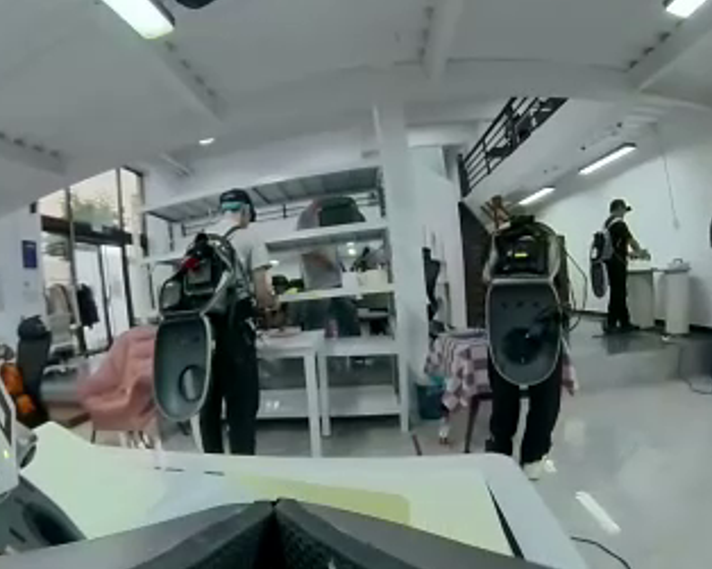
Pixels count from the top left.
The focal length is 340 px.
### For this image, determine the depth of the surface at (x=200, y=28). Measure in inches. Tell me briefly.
The surface at (x=200, y=28) has a depth from the camera of 75.6 inches.

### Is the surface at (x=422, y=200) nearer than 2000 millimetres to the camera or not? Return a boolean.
false

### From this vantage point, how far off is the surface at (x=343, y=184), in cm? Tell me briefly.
From where the picture was taken, the surface at (x=343, y=184) is about 265.4 centimetres away.

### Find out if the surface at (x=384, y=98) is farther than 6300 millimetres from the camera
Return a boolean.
false

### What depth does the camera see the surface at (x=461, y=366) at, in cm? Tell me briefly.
Measured from the camera, the surface at (x=461, y=366) is 187.7 centimetres away.

